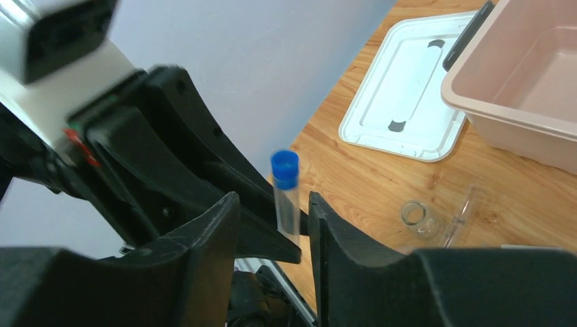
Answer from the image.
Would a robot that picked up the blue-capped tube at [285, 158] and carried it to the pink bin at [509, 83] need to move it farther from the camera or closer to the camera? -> farther
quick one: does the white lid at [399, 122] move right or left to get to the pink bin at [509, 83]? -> right
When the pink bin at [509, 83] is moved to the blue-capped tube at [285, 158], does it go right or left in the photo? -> left
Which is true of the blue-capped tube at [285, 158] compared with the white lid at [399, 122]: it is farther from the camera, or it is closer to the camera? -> closer
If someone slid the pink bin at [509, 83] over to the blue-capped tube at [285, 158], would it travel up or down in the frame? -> down
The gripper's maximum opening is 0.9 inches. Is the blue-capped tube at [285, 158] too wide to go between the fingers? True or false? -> false
